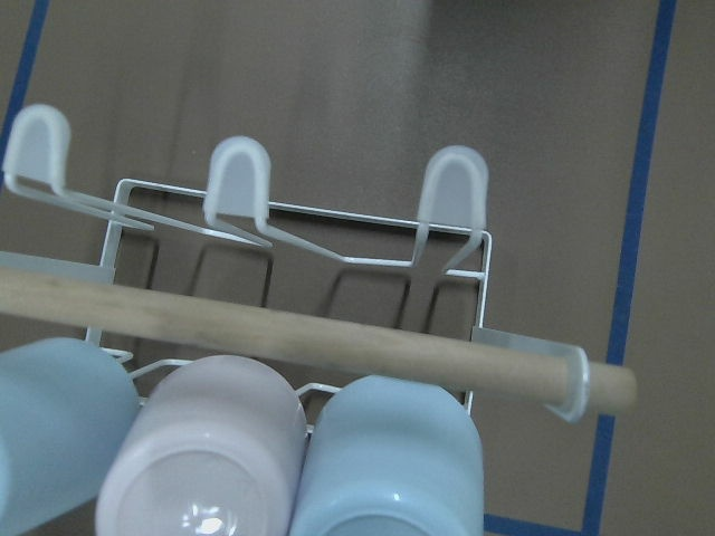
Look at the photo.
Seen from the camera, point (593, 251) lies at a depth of 31.1 cm.
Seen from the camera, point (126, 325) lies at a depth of 14.4 cm.
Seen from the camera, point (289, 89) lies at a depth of 33.0 cm.
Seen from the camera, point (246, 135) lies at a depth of 32.8 cm.
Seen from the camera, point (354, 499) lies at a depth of 14.9 cm.
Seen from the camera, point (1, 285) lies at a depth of 14.6 cm.
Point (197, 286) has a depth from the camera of 31.9 cm.
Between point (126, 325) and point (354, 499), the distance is 8.2 cm.
